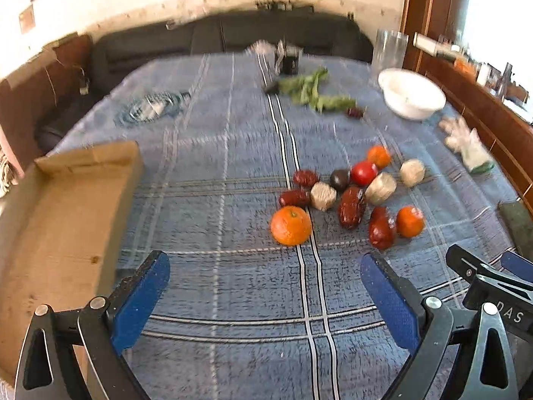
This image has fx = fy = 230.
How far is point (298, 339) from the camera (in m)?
0.14
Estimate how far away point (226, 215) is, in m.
0.23
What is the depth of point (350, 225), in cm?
21.0
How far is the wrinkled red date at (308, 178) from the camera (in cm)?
25.7
